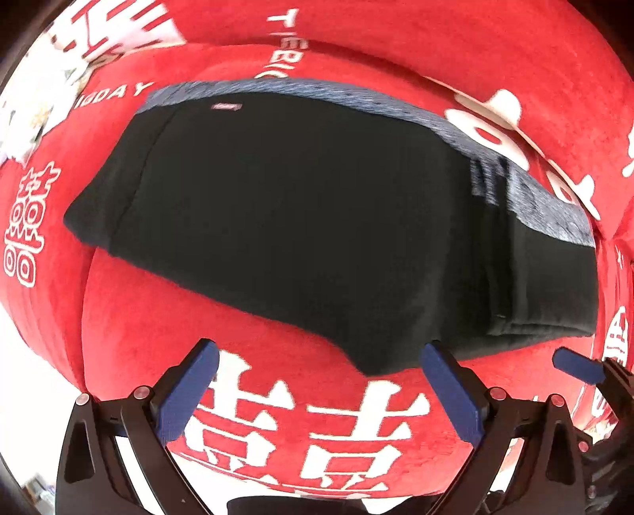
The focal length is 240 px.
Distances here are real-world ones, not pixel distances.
### Between pixel (223, 170) and pixel (147, 230), what's the distance? Round it.
7 cm

### Guess how far pixel (520, 221) is from the lens. Round it.
13 cm

### From the camera, how far is pixel (241, 374)? Round it.
15 cm

### Camera-to-pixel (147, 230) range? Round it.
14 cm

### What's the spatial distance between pixel (520, 221) and pixel (229, 361)? Round it.
24 cm

### Depth to pixel (229, 361), please. Round it.
15 cm

### How far does pixel (223, 170) lie from the point of view of this shot? Round it.
15 cm

